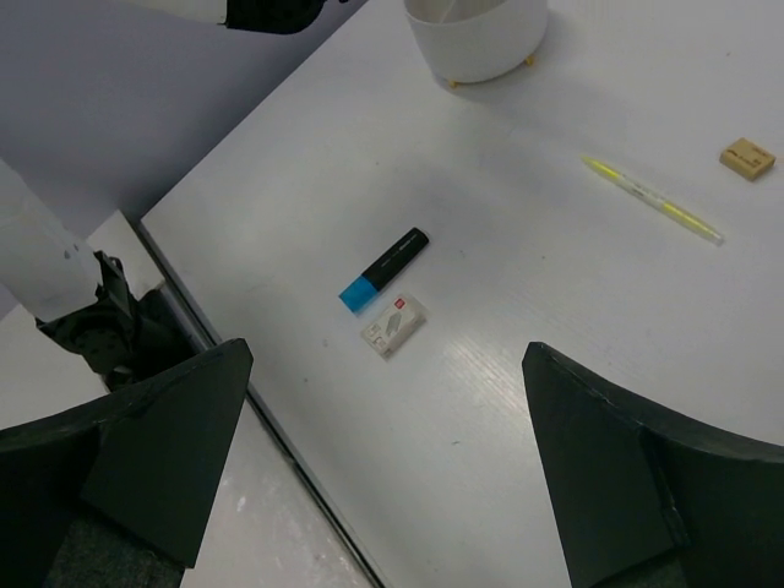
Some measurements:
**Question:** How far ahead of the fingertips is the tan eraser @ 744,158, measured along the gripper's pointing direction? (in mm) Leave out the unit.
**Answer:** 257

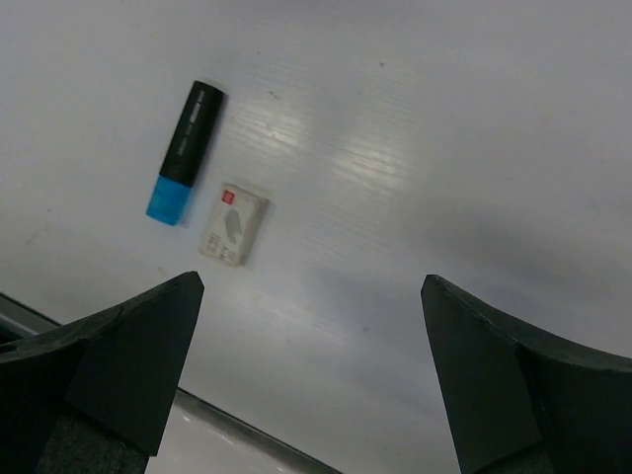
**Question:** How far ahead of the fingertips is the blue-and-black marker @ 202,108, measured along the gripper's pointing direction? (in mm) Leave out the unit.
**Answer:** 162

